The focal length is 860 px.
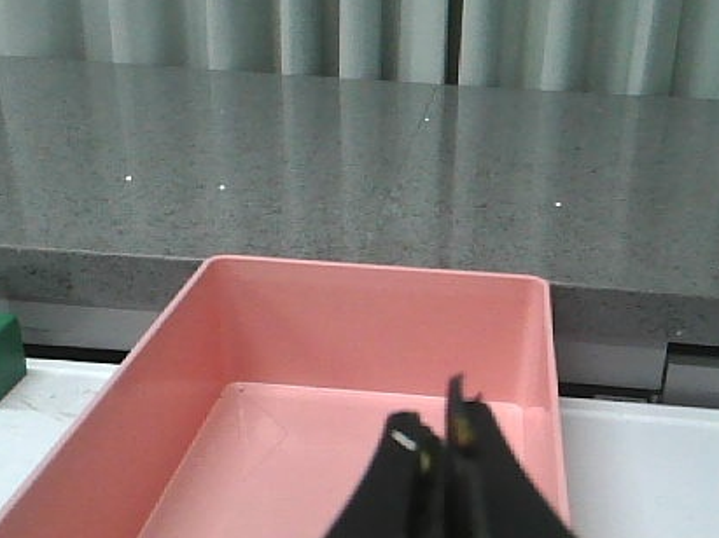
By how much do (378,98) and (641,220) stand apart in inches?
18.14

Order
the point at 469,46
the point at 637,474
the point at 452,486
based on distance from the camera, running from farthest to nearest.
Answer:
the point at 469,46 → the point at 637,474 → the point at 452,486

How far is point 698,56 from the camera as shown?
3.767 ft

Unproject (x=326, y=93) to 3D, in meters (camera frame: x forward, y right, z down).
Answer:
(1.099, -0.042, -0.225)

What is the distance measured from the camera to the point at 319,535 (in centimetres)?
50.8

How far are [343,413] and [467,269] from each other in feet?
0.449

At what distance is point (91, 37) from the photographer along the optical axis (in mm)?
1297

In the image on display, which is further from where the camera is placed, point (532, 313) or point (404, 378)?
point (404, 378)

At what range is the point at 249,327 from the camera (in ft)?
2.074

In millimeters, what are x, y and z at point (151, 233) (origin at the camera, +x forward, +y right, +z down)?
(681, -160, -28)

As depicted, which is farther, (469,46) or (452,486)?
(469,46)

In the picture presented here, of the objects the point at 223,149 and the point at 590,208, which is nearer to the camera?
the point at 590,208

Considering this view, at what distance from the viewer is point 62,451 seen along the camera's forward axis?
0.422 metres

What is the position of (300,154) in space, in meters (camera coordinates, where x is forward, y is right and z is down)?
(0.868, -0.059, -0.115)

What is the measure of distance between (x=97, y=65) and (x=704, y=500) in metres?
0.974

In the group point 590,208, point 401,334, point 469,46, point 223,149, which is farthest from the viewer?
point 469,46

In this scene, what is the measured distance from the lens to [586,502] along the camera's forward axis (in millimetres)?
539

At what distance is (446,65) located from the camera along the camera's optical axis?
119.6cm

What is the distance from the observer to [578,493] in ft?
1.790

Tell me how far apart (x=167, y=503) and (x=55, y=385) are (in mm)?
175

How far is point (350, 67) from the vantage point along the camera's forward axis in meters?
1.207

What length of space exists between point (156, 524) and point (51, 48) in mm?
966

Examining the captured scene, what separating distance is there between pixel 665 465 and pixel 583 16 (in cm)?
73.8
